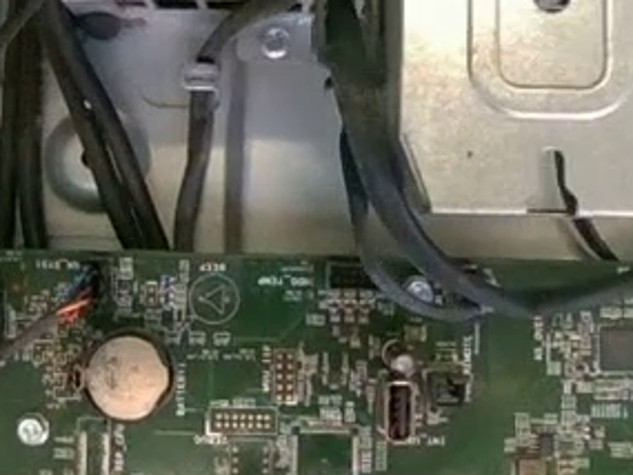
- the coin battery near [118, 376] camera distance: 21 cm
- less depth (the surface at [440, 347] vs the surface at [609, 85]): the surface at [609, 85]
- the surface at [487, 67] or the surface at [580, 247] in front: the surface at [487, 67]
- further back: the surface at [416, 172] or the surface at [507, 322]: the surface at [507, 322]
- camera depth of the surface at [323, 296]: 22 cm
